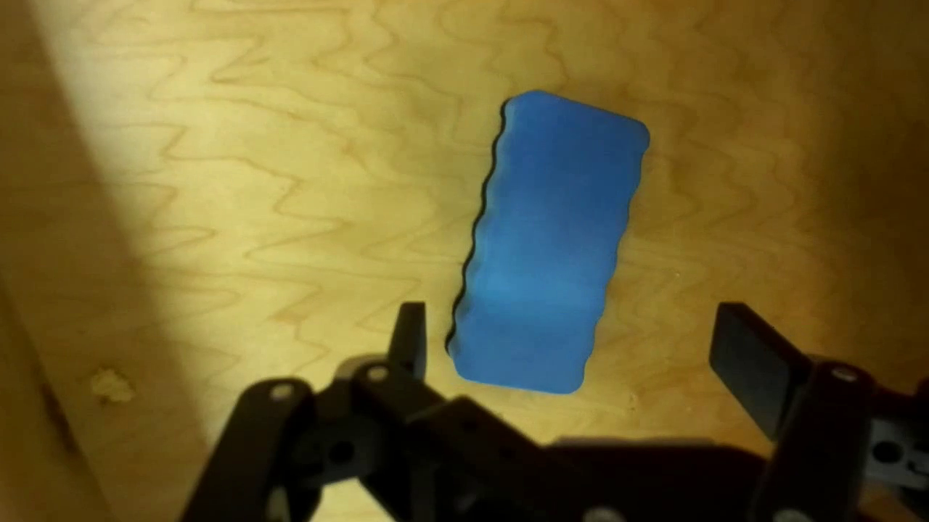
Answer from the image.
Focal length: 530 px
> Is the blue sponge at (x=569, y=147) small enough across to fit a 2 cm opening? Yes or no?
No.
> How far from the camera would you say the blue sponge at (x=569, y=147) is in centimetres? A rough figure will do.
19 cm.
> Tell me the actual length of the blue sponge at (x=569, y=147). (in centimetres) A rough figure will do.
11 cm.
